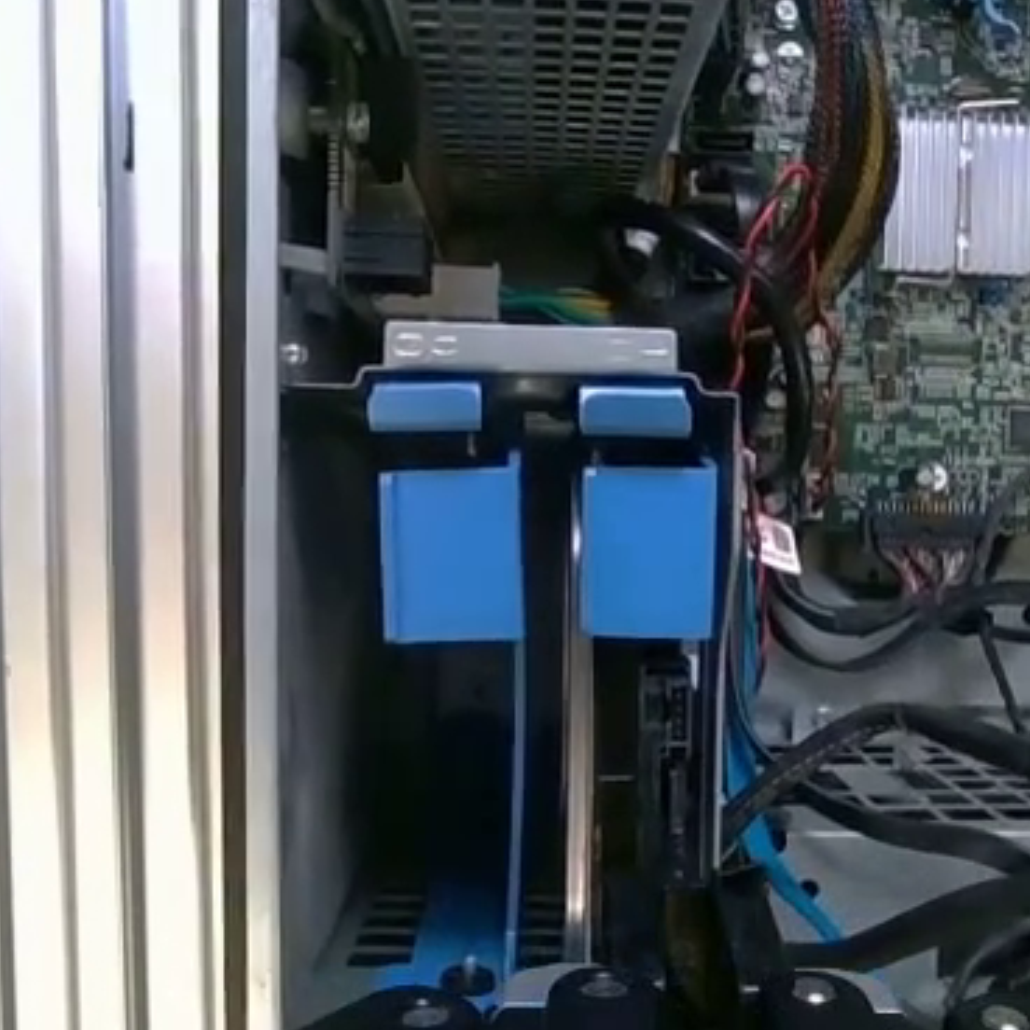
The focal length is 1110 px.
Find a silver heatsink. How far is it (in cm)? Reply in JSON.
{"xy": [964, 216], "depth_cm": 30.5}
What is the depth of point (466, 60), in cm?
19.2
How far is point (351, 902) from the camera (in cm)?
23.5
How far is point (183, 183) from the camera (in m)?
0.303
